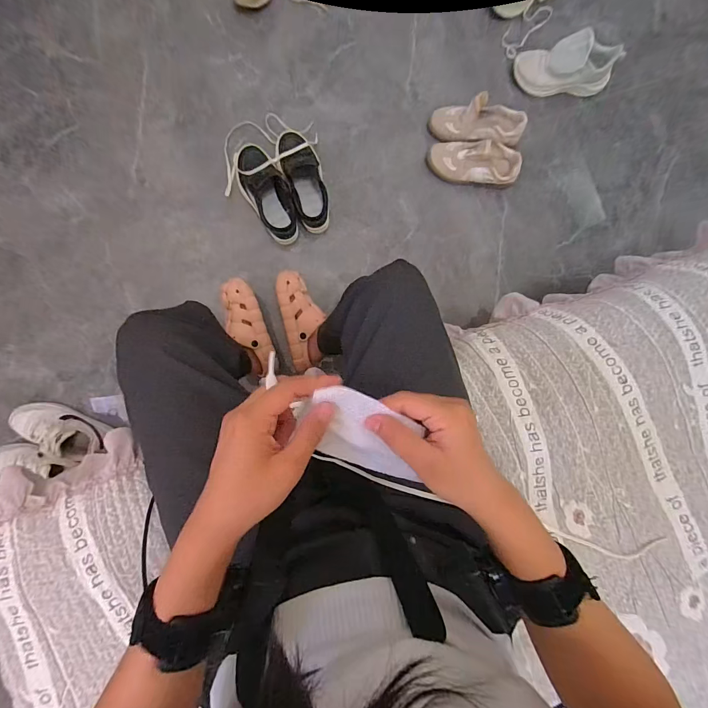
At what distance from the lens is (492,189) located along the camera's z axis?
3.151 ft

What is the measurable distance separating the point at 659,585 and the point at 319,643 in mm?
532

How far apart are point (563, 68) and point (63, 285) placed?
1325mm

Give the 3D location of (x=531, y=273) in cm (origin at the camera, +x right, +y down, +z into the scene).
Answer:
(47.1, -21.4, 97.8)

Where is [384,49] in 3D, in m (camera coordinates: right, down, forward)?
(0.078, -0.802, 0.970)

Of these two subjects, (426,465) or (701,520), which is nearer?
(426,465)

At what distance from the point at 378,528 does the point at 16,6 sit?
1496 millimetres

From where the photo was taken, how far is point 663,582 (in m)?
0.518

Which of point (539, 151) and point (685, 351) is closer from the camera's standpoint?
point (685, 351)

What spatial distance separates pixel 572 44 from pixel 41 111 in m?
1.303

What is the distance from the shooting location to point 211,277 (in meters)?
0.918

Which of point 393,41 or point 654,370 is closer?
point 654,370

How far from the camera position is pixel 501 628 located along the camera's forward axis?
0.282 metres

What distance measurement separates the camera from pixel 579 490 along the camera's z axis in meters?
0.515

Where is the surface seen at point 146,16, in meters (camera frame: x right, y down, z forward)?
(-0.530, -0.858, 0.923)

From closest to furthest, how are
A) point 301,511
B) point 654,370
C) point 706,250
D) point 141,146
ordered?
point 301,511 < point 654,370 < point 706,250 < point 141,146

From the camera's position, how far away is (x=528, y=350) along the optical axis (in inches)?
21.02

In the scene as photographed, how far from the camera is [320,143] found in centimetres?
94.5

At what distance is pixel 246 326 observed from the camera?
2.695ft

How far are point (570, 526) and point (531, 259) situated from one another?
2.303 ft

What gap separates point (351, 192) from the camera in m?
0.943

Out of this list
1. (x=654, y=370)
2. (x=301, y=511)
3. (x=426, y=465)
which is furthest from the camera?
(x=654, y=370)

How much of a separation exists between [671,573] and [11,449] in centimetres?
127.3
